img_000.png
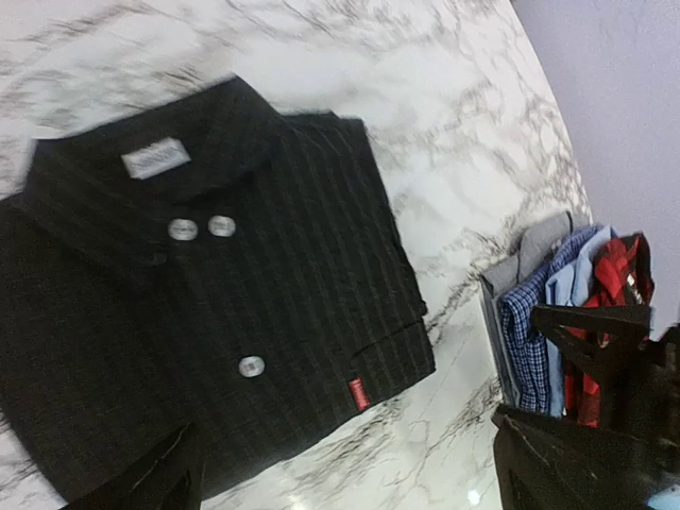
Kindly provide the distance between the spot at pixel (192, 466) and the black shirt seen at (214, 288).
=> 0.113 m
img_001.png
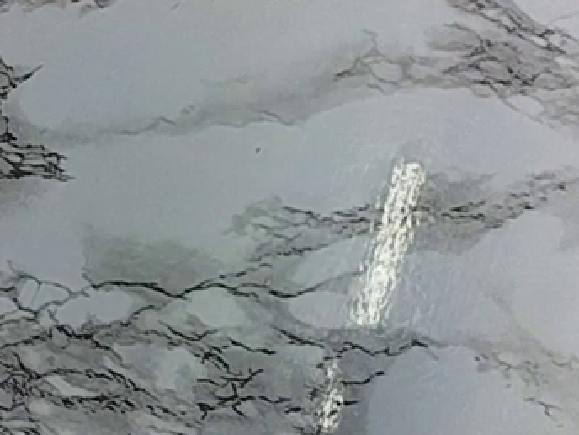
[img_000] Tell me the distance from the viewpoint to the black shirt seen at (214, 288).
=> 0.184 m
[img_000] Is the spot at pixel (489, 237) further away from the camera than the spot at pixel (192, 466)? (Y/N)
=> Y
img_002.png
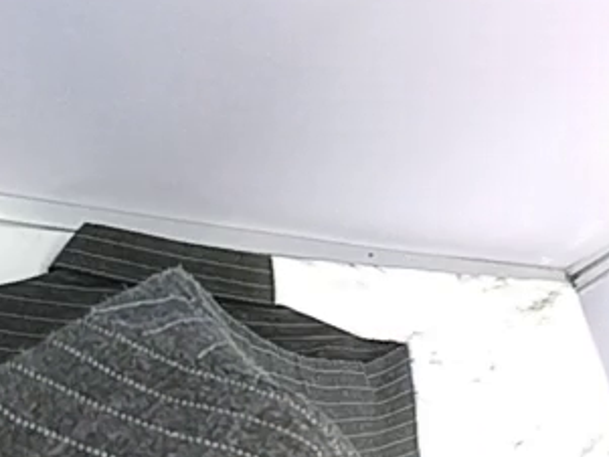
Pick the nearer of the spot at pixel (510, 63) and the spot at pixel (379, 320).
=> the spot at pixel (510, 63)
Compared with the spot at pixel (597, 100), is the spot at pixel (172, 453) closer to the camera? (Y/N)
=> Y
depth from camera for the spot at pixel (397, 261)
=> 0.677 m
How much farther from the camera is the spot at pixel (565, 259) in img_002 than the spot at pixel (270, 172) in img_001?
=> 0.654 m
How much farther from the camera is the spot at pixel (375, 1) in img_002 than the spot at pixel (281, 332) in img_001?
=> 0.190 m
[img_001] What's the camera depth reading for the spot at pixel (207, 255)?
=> 0.207 m
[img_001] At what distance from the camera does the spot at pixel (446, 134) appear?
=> 0.205 m
